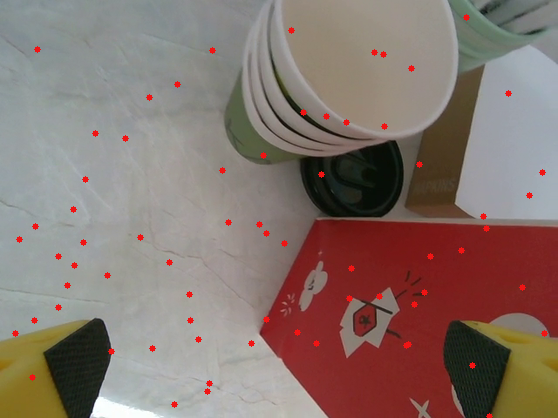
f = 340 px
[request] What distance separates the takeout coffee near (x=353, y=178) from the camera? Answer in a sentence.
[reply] That's 28.9 centimetres.
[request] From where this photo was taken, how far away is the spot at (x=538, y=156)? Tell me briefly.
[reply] Roughly 34.4 centimetres.
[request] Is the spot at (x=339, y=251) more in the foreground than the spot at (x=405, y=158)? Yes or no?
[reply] yes
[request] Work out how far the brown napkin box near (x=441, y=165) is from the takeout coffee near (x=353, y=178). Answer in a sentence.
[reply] They're about 8.7 centimetres apart.
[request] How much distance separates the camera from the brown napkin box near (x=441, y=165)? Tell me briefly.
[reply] 30.7 centimetres from the camera.
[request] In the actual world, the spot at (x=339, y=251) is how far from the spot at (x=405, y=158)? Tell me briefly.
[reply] approx 15.4 centimetres
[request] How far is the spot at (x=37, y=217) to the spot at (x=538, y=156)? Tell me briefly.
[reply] About 44.6 centimetres apart.
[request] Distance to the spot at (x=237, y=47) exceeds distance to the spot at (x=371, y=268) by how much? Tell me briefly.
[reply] Roughly 8.2 centimetres.
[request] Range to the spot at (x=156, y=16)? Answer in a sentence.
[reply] I'd estimate 25.8 centimetres.
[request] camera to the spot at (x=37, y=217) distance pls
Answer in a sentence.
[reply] It's roughly 22.7 centimetres from the lens.
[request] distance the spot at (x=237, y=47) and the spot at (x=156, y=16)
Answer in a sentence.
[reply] I get 6.5 centimetres.
